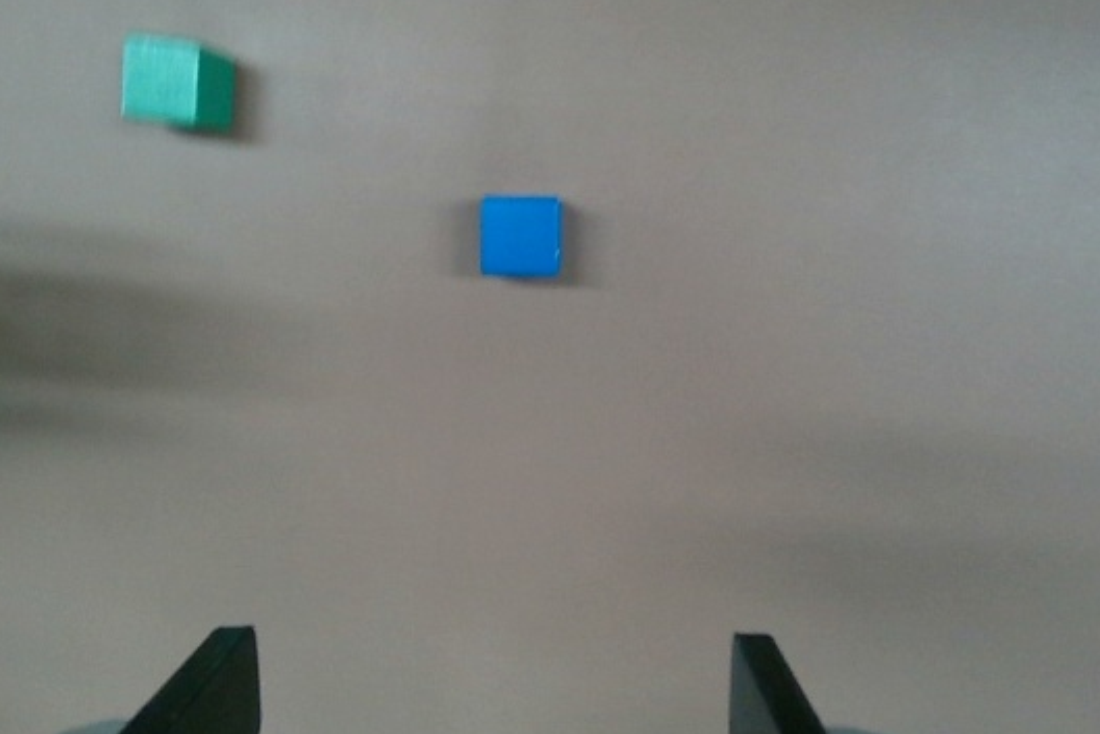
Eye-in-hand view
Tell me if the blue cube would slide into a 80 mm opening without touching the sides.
yes

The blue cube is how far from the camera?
514 mm

